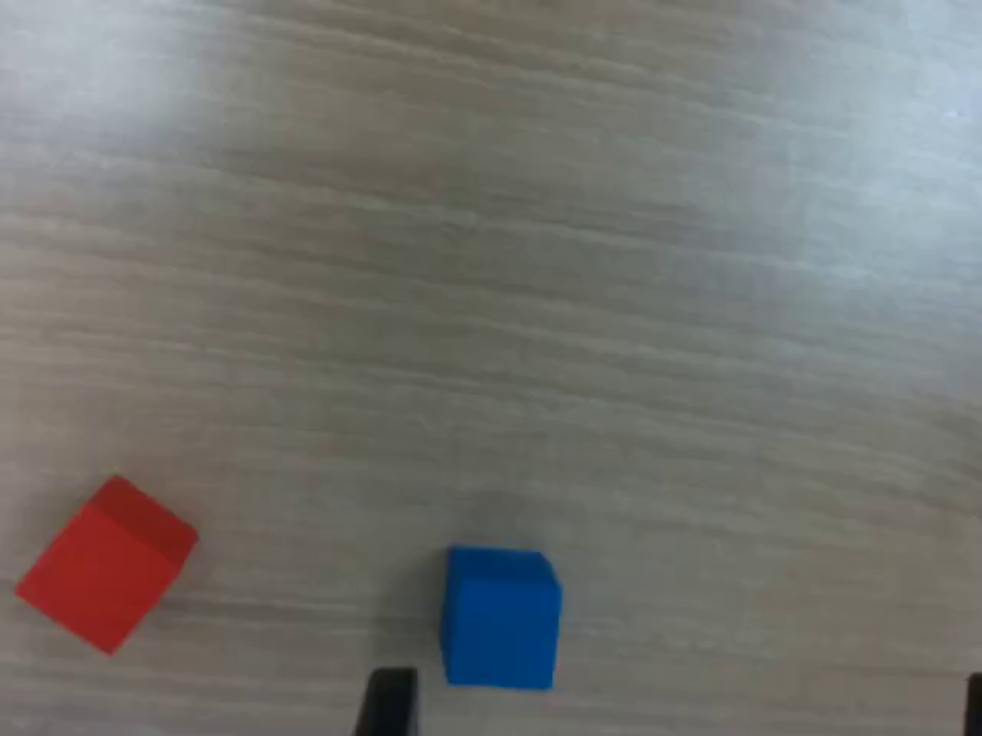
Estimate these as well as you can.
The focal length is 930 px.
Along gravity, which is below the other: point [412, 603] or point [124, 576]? It's point [412, 603].
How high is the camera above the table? The camera is at 234 mm.
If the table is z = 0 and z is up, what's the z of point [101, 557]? Its height is 26 mm.
